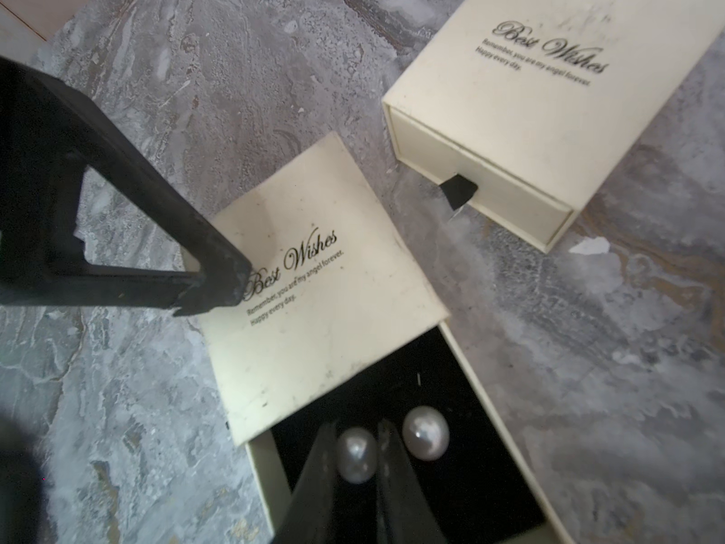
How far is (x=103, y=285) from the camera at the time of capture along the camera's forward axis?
0.084 meters

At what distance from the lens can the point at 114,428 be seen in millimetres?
152

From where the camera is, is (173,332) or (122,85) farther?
(122,85)

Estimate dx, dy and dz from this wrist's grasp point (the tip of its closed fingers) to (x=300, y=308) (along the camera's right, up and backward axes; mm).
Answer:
(-20, 38, -6)

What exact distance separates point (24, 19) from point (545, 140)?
1.772ft

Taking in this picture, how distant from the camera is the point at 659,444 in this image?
0.314 ft

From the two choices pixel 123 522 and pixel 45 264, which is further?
pixel 123 522

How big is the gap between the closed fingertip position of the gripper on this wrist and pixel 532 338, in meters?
0.070

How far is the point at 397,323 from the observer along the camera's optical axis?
0.299 ft

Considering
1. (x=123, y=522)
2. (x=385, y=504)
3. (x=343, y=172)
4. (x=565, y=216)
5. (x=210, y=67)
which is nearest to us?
(x=385, y=504)

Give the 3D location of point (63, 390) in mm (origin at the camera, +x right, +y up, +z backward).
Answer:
(-167, -62, -169)

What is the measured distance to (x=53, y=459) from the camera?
157 millimetres

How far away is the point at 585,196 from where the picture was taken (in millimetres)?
88

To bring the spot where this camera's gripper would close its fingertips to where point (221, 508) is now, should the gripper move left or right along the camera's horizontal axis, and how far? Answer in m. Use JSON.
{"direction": "left", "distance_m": 0.058}

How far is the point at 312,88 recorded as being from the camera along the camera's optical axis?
0.592 ft

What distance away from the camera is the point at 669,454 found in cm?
9.4

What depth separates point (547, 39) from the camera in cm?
10.5

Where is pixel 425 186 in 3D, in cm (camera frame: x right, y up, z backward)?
(2.9, 3.7, -14.2)

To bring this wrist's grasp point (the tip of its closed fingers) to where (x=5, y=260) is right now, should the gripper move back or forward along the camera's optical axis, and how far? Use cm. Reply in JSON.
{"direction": "back", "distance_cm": 2.3}

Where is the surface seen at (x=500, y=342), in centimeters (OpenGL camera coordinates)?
(5.2, -2.5, -11.5)

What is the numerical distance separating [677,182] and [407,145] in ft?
0.333

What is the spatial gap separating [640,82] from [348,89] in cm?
13.0

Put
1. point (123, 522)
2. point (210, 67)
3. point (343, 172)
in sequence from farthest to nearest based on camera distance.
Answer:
point (210, 67) > point (123, 522) > point (343, 172)

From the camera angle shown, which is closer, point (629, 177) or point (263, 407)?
point (263, 407)

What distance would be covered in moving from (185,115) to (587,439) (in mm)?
269

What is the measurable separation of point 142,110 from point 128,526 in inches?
9.57

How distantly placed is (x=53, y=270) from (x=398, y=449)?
10.0 centimetres
